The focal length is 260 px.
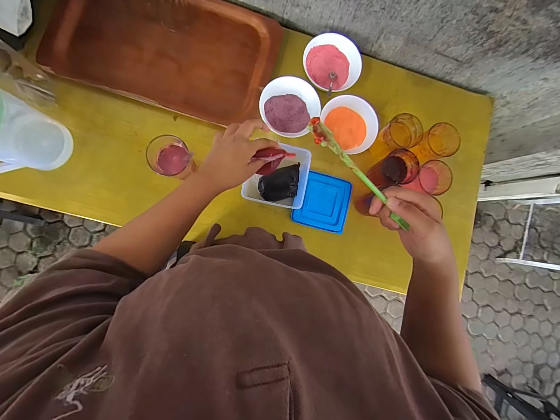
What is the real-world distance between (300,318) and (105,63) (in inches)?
27.84

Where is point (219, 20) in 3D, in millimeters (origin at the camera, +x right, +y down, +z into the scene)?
(-153, -477, 643)

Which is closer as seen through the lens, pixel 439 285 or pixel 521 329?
pixel 439 285

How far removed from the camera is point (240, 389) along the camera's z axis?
158 mm

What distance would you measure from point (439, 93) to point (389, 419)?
78.3 centimetres

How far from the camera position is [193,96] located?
0.627 m

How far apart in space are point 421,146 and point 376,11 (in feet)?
1.046

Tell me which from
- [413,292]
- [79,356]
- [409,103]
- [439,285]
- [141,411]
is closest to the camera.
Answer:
[141,411]

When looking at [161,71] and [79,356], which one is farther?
[161,71]

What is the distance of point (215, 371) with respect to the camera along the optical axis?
16.6 cm

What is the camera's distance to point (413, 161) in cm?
55.9

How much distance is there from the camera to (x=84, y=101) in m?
0.597

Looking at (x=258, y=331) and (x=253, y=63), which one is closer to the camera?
(x=258, y=331)

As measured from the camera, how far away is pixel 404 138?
0.616 metres

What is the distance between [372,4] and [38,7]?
74.9 centimetres

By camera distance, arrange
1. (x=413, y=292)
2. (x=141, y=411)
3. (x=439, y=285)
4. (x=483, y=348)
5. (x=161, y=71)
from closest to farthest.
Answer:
(x=141, y=411) → (x=439, y=285) → (x=413, y=292) → (x=161, y=71) → (x=483, y=348)

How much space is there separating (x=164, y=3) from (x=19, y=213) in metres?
1.282

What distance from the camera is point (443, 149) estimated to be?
59.5cm

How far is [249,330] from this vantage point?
0.189 meters

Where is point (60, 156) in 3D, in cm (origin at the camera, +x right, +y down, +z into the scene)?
(-49.3, -12.1, 57.4)

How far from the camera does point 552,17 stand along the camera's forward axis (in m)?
0.488

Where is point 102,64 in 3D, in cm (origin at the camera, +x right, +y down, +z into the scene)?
(-40.9, -33.4, 58.7)

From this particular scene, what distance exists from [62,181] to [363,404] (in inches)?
28.14
